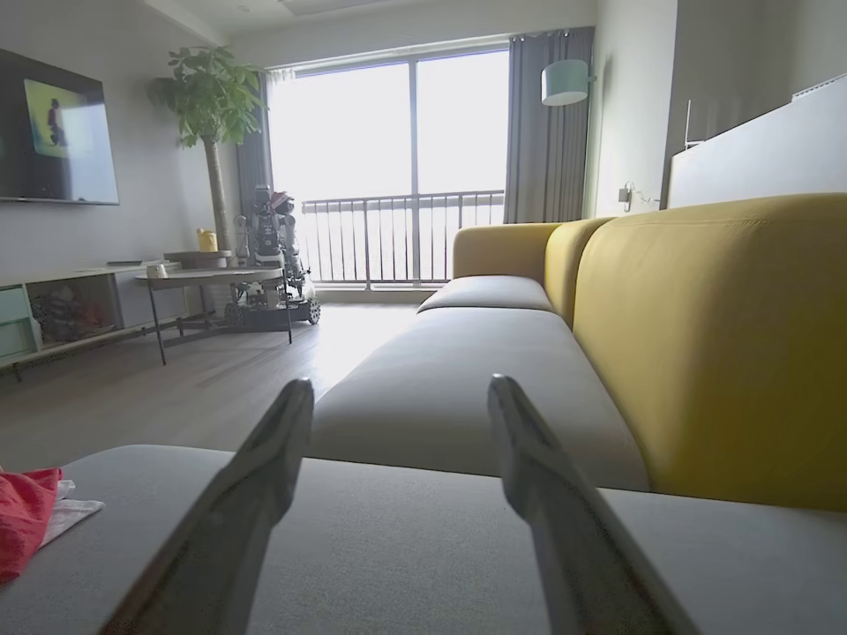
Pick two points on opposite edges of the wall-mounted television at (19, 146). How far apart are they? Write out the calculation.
Physical size ~ 70.1 cm
Endpoints: (18, 200), (23, 57)
Apparent size = sqrt((23 - 18)**2 + (200 - 57)**2) = 143 px
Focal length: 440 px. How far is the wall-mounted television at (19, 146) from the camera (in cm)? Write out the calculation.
Depth = focal length * physical size / apparent size = 440 * 70.1 / 143 = 215.7 cm
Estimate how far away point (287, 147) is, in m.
3.720
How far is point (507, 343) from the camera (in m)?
1.056
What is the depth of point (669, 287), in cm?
61.9
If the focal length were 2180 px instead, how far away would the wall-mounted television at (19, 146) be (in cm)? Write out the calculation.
Depth = focal length * physical size / apparent size = 2180 * 70.1 / 143 = 1068.7 cm
